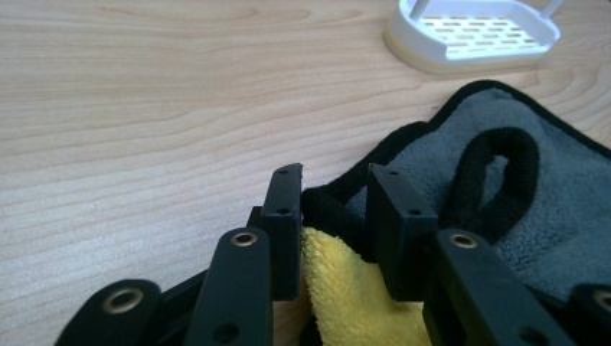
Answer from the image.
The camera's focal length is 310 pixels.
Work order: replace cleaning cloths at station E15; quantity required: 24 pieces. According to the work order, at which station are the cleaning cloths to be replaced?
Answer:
Station E15
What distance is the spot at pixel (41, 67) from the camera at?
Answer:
15.5 cm
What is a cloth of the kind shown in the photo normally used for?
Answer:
It is normally used for wiping, drying or cleaning surfaces.
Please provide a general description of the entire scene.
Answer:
A black two-jawed gripper reaches over a surface with a light wood-grain appearance. Near its jaws lies a folded cloth that is grey and yellow with black edging and a black loop. A white slotted tray with a cream-coloured base stands in the background.
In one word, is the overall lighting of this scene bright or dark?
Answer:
Bright
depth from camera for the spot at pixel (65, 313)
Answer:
10.2 cm
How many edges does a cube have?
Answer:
Twelve edges
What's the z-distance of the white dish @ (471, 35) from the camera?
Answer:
25.9 cm
